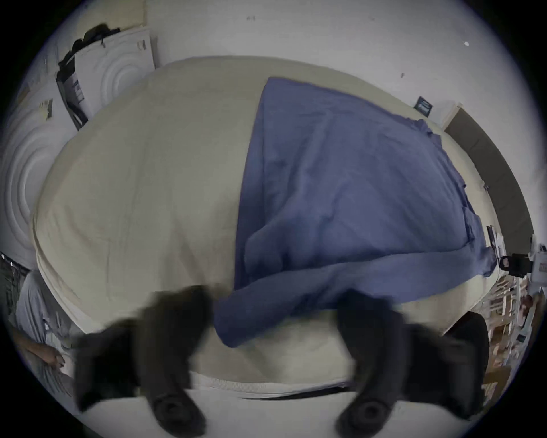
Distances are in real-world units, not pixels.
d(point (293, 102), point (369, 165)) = 0.17 metres.
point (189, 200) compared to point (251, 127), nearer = Point (189, 200).
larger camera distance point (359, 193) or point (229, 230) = Point (359, 193).
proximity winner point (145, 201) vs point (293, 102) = Point (145, 201).
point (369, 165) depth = 0.21 metres.
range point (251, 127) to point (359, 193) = 0.16 metres.
